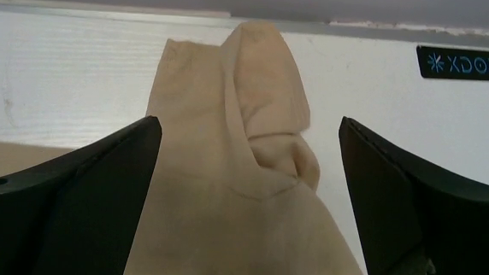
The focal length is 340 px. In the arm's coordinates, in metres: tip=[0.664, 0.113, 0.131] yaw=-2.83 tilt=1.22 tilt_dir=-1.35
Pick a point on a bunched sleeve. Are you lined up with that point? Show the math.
Bunched sleeve: pixel (246, 135)
Going straight down, the gripper lands at: (219, 154)
Gap right in the picture ≈ 0.019 m
Gap up in the picture ≈ 0.015 m
Picture right, in the arm's axes = (cos(yaw), sin(yaw)) = (cos(-2.83), sin(-2.83)) = (-0.952, -0.307)
Picture up, in the arm's axes = (-sin(yaw), cos(yaw)) = (0.307, -0.952)
Move = gap right · picture right + gap up · picture up = 0.019 · (-0.952, -0.307) + 0.015 · (0.307, -0.952) = (-0.013, -0.020) m
New position = tip + move = (0.664, 0.113) + (-0.013, -0.020) = (0.651, 0.093) m
Length of the move = √((-0.013)² + (-0.020)²) = 0.024 m
Lined up (within 0.02 m)? 0.024 ≥ 0.02, so no
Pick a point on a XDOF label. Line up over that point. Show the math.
XDOF label: pixel (462, 63)
Going straight down, the gripper lands at: (219, 154)
Gap right in the picture ≈ 0.241 m
Gap up in the picture ≈ 0.100 m
Picture right, in the arm's axes = (cos(yaw), sin(yaw)) = (cos(-2.83), sin(-2.83)) = (-0.952, -0.307)
Picture up, in the arm's axes = (-sin(yaw), cos(yaw)) = (0.307, -0.952)
Move = gap right · picture right + gap up · picture up = 0.241 · (-0.952, -0.307) + 0.100 · (0.307, -0.952) = (-0.199, -0.169) m
New position = tip + move = (0.664, 0.113) + (-0.199, -0.169) = (0.465, -0.056) m
Length of the move = √((-0.199)² + (-0.169)²) = 0.261 m
Lined up already (within 0.02 m)? 0.261 ≥ 0.02, so no
